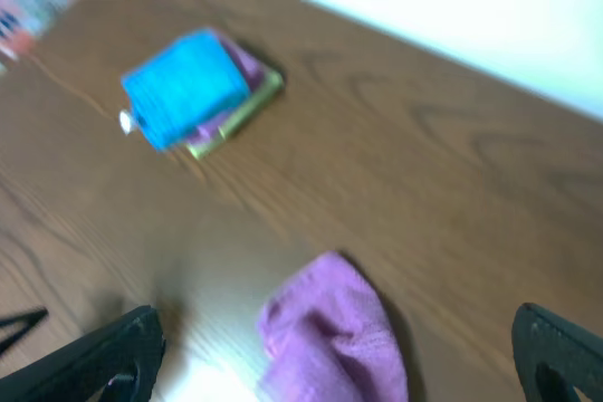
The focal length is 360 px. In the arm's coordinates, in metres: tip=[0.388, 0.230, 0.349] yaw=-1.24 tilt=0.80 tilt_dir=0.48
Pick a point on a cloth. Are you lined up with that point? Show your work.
Cloth: at (324, 324)
Spot straight below the gripper: (379, 334)
Error right in the picture ≈ -0.065 m
Error up in the picture ≈ 0.012 m
Picture right, in the arm's axes = (cos(yaw), sin(yaw)) = (cos(-1.24), sin(-1.24)) = (0.325, -0.946)
Picture up, in the arm's axes = (-sin(yaw), cos(yaw)) = (0.946, 0.325)
Move = error right × picture right + error up × picture up = -0.065 × (0.325, -0.946) + 0.012 × (0.946, 0.325) = (-0.010, 0.065) m
Goal = tip + move = (0.388, 0.230) + (-0.010, 0.065) = (0.378, 0.295) m
Distance to move = √((-0.010)² + 0.065²) = 0.066 m
Lined up (within 0.02 m)? 0.066 ≥ 0.02, so no
